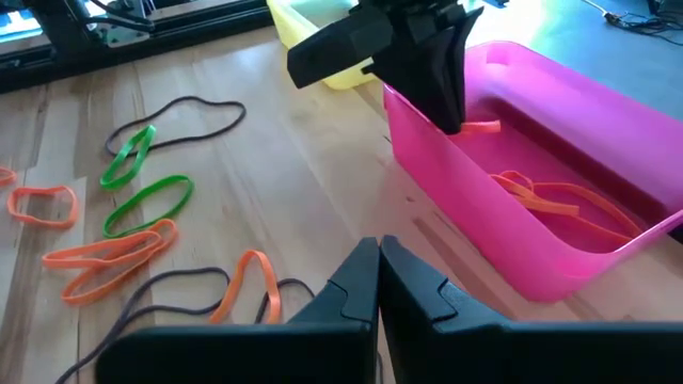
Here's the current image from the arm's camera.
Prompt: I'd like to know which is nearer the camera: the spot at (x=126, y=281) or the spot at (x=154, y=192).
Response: the spot at (x=126, y=281)

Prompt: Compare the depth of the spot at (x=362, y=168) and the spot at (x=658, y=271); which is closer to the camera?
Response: the spot at (x=658, y=271)

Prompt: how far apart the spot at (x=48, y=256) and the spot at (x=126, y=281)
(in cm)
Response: 6.5 centimetres

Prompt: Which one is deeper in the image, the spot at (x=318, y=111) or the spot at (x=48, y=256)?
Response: the spot at (x=318, y=111)

